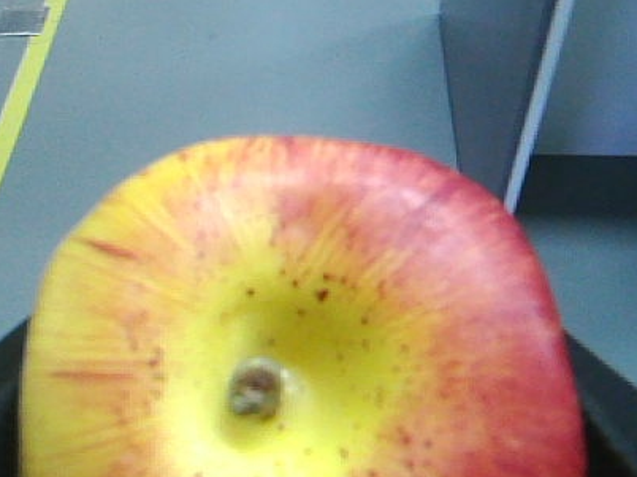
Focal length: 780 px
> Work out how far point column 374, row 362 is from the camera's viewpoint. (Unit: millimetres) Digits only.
92
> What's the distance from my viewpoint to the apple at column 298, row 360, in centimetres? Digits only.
9.4
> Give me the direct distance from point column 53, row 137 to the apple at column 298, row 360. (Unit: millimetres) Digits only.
1720
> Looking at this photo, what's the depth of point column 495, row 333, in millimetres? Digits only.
91
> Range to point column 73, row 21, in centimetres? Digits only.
193.6
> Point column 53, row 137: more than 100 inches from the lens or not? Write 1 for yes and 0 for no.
0
